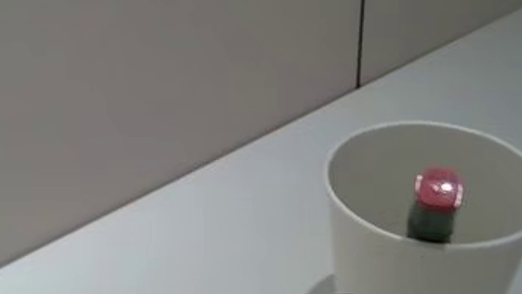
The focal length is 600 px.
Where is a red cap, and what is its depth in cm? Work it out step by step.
Pixel: (439, 185)
Opposite edges: (416, 188), (461, 188)
Span in pixels = 461 - 416 = 45 px
True span: about 1.4 cm
Distance = focal length * true span / span in pixels = 600 * 1.4 / 45 = 18.7 cm
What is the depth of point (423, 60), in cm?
57.6
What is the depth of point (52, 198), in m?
0.380
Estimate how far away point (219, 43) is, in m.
0.418
